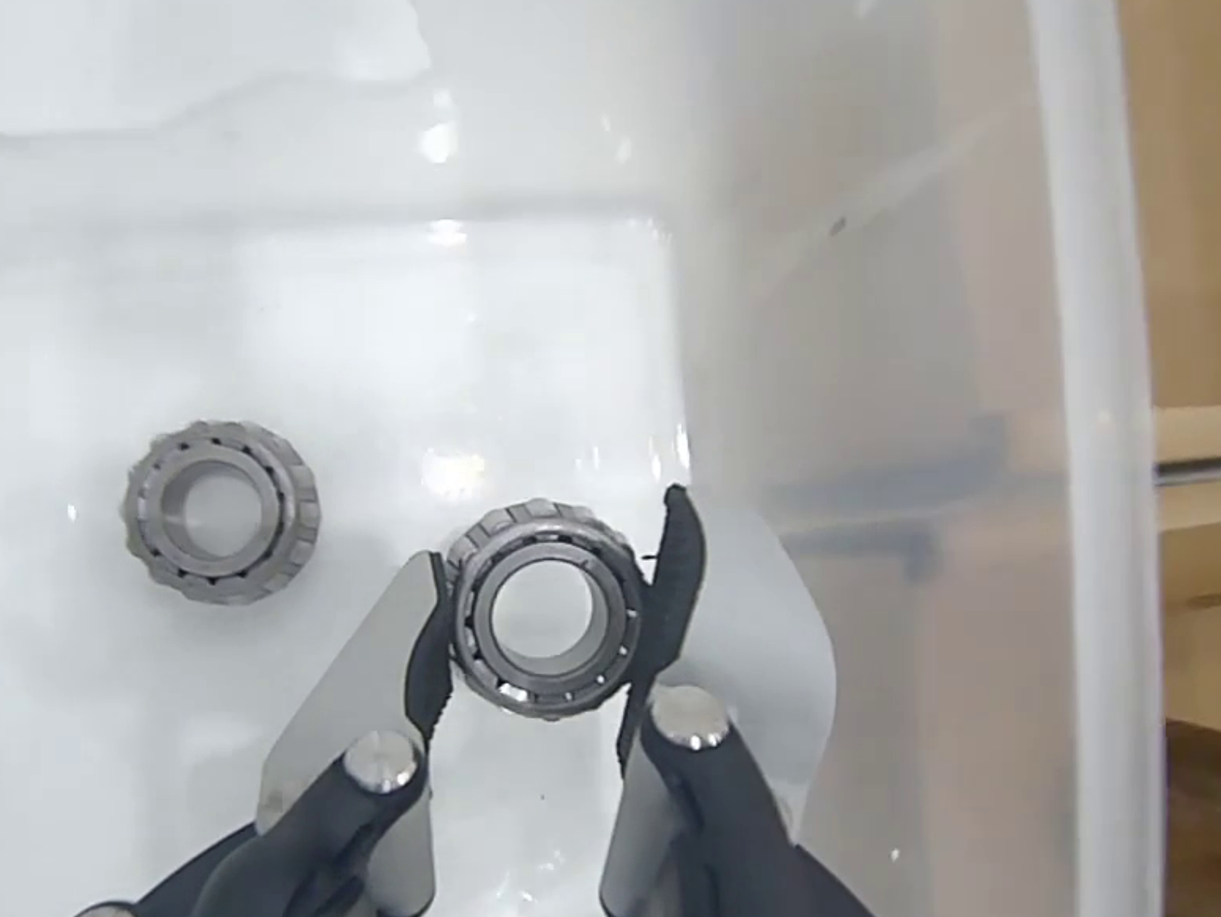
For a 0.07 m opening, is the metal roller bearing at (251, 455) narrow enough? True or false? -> True.
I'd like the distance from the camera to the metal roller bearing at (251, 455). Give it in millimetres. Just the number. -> 148
